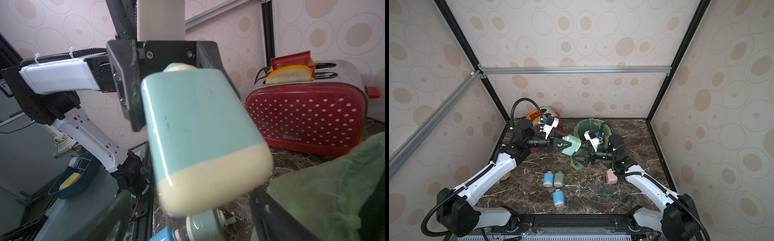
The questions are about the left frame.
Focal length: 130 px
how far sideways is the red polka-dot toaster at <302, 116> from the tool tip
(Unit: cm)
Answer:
Roughly 27.6 centimeters to the right.
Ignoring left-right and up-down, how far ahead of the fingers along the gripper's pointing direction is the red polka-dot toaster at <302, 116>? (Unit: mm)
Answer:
247 millimeters from the fingertips.
